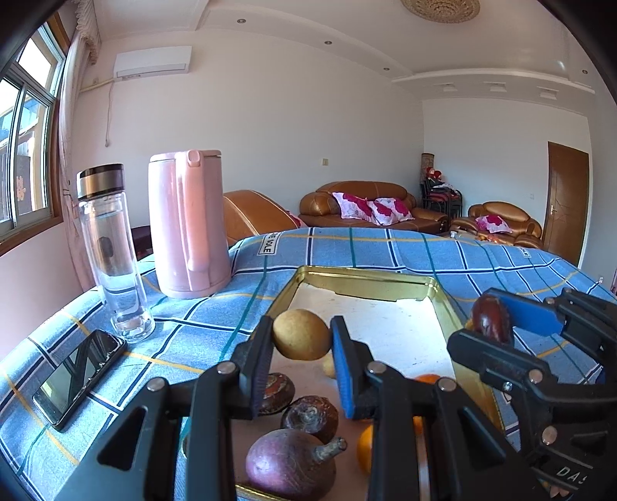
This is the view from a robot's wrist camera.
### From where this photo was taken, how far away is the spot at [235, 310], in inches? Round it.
12in.

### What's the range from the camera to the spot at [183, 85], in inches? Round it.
64in.

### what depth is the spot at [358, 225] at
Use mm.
2234mm.

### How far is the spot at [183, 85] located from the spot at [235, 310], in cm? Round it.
252cm.

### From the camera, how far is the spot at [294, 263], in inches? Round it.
16in.

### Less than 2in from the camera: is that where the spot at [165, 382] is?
No.

